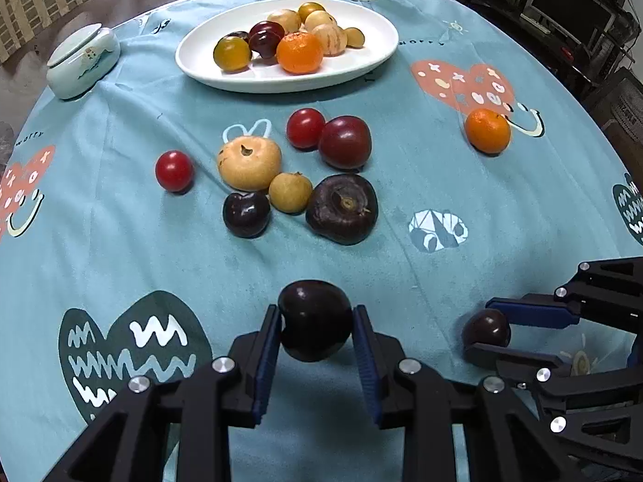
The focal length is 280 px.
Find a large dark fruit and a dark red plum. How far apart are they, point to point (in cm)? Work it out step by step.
Large dark fruit: pixel (342, 208), depth ≈ 17.1 cm
Dark red plum: pixel (345, 142), depth ≈ 18.3 cm
Gap in the image plane ≈ 4.7 cm
Depth gap = 18.3 − 17.1 = 1.2 cm
Distance = √(gap in the image plane² + depth gap²) = √(4.7² + 1.2²) = 4.9 cm
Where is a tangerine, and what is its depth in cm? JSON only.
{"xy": [487, 129], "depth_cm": 19.8}
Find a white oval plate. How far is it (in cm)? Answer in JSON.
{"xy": [361, 64], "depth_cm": 21.2}
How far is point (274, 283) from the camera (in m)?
0.17
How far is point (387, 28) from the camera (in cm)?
26.2
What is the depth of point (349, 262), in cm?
17.7
